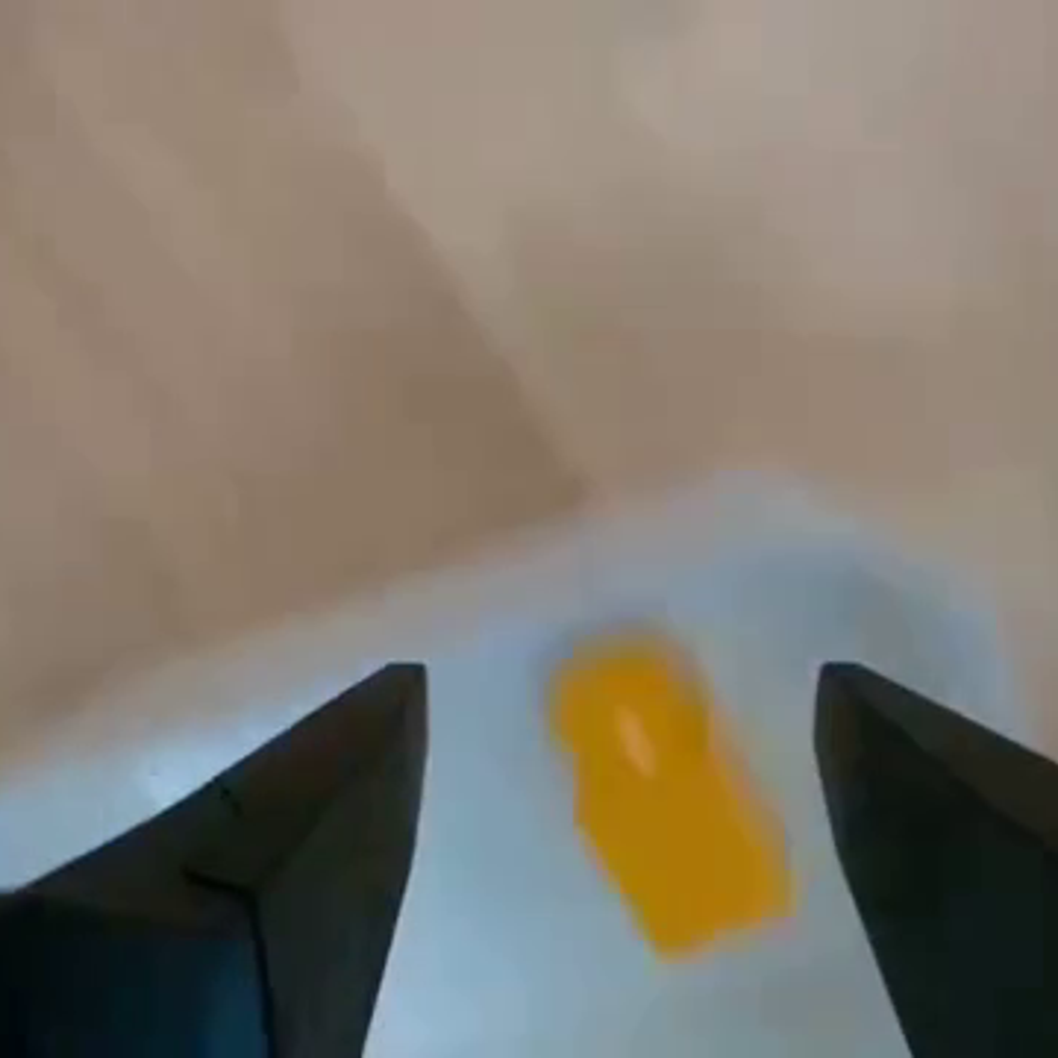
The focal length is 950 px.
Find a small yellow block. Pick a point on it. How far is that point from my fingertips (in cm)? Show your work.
Where the fingertips would meet: at (624, 698), depth ≈ 10.9 cm
Small yellow block: at (680, 824), depth ≈ 20.7 cm
Forward = object depth − fingertip depth = 20.7 − 10.9 = 9.8 cm
Right of the fingertips ≈ 2.2 cm
Down from the fingertips ≈ 4.4 cm
Total distance = √(forward² + right² + down²) = √(9.8² + 2.2² + 4.4²) = 11.0 cm
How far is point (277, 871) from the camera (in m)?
0.06
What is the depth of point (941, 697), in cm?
19.8
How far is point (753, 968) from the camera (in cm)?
22.4
